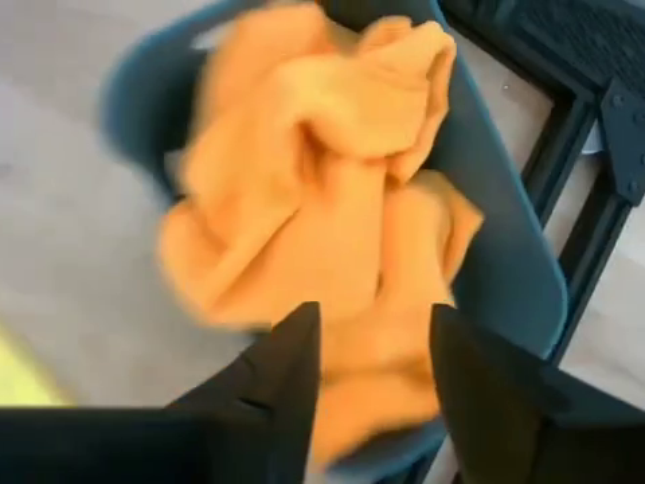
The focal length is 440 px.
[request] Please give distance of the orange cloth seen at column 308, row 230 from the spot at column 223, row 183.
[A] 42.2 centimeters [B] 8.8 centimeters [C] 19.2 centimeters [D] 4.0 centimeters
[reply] D
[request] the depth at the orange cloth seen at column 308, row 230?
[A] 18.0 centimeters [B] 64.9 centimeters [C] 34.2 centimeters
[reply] A
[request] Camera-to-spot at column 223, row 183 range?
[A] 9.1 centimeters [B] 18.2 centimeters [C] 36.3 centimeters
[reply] B
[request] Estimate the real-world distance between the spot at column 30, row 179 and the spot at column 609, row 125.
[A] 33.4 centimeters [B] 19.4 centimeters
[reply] A
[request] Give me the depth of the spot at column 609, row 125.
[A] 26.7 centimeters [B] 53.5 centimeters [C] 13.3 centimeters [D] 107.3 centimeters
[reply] A
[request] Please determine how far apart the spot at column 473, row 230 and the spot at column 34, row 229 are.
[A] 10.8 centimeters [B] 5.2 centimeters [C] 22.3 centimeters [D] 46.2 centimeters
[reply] C
